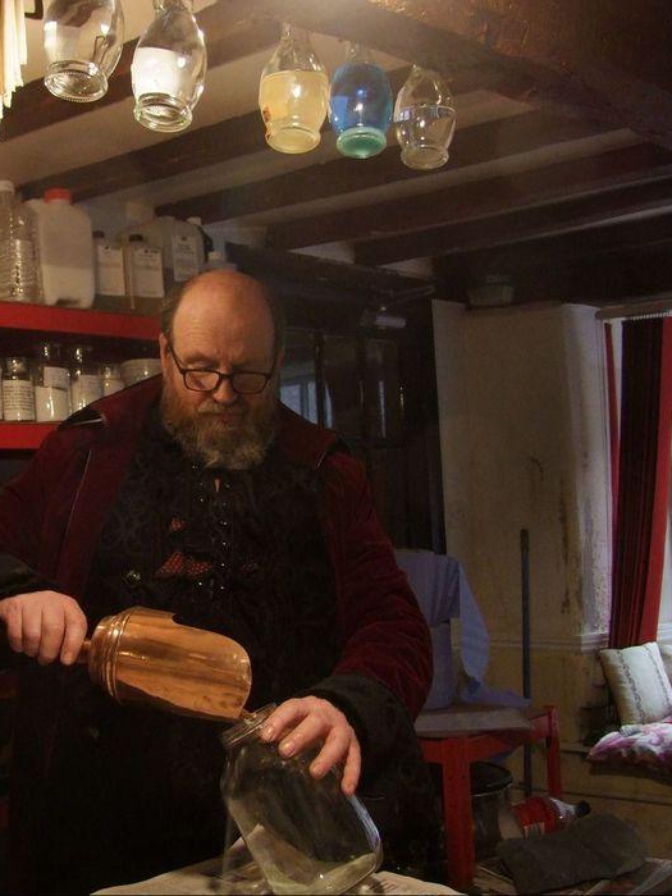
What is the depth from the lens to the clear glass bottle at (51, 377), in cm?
242.6
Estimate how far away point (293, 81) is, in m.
1.546
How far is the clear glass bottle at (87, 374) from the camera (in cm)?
251.2
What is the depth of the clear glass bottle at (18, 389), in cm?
233.2
